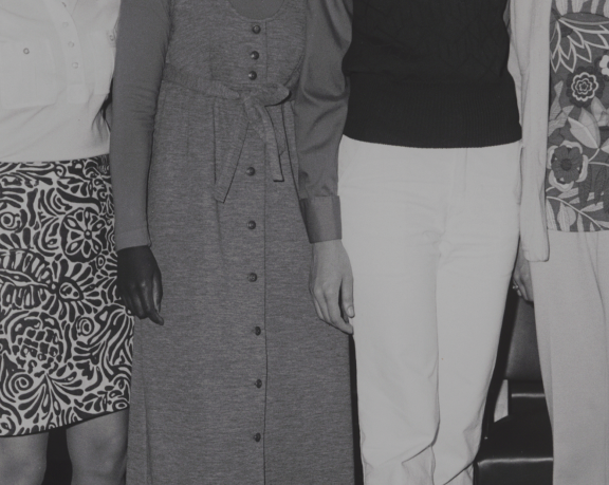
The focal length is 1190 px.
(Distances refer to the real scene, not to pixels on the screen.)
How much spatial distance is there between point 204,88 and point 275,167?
0.64 feet

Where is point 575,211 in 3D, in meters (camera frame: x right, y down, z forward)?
(0.50, -0.06, 2.13)

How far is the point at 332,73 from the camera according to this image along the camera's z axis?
211cm

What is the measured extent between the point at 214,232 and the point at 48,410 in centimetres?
46

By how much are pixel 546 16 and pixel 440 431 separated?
0.79 metres

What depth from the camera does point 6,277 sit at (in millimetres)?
2261

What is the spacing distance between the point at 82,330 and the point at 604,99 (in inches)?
42.1

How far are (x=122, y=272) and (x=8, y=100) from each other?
1.24 ft

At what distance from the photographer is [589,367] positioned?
2.17 meters

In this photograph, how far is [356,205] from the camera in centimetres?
212

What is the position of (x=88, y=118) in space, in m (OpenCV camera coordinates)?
(-0.41, -0.24, 2.31)

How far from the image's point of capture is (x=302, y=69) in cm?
215

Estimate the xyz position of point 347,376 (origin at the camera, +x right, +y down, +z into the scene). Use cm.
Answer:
(8, 26, 232)

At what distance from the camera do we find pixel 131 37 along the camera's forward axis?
2.19m

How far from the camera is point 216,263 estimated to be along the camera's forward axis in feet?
7.21

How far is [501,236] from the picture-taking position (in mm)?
2130

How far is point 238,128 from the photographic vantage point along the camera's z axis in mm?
2195

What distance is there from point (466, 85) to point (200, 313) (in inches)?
25.3
